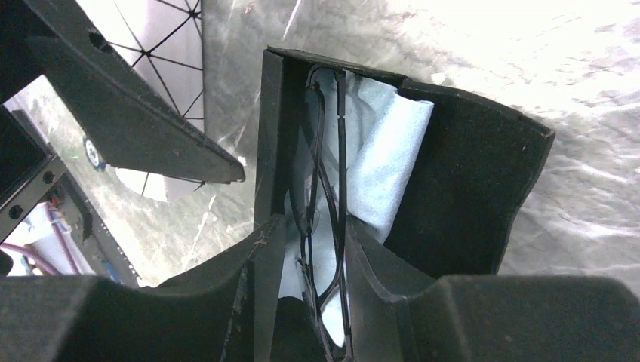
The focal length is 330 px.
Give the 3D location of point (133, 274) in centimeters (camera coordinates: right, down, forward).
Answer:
(-22.2, 11.0, 37.4)

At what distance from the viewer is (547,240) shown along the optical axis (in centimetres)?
11.0

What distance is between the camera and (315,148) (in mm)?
144

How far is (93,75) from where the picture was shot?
0.128 m

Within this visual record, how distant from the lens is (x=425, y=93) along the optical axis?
0.373ft

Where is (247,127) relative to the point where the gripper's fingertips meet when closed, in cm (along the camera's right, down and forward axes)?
(-3.8, -4.8, 3.4)

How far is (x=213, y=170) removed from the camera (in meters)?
0.158

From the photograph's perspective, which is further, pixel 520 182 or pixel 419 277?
pixel 520 182

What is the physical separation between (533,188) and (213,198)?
0.189 meters

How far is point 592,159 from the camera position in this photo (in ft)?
0.318

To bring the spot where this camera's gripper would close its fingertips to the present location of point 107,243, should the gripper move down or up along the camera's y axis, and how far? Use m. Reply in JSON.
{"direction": "down", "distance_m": 0.058}

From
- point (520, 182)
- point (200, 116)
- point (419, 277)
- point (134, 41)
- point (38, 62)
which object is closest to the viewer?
point (419, 277)

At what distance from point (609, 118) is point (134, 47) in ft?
0.639

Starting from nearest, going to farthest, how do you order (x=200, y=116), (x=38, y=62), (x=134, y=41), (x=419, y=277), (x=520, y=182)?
(x=419, y=277) → (x=520, y=182) → (x=38, y=62) → (x=134, y=41) → (x=200, y=116)

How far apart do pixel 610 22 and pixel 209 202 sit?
221 mm

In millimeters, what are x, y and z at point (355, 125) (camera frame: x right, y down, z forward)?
(12, -22, 131)

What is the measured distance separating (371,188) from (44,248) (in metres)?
0.709

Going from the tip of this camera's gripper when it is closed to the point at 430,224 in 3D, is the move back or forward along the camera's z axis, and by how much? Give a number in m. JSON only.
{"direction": "back", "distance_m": 0.021}

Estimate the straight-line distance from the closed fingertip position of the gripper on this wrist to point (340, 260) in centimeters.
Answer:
2.2

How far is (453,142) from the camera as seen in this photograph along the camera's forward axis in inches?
4.52

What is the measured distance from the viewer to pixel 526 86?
3.98 inches

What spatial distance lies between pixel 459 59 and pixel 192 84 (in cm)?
14.3

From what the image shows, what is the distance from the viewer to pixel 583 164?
0.098 meters

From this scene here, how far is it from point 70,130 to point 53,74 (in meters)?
0.285

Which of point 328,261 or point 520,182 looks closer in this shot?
point 520,182

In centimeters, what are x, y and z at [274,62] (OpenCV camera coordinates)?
(-2.0, -4.6, 12.7)

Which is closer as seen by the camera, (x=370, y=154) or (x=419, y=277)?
(x=419, y=277)
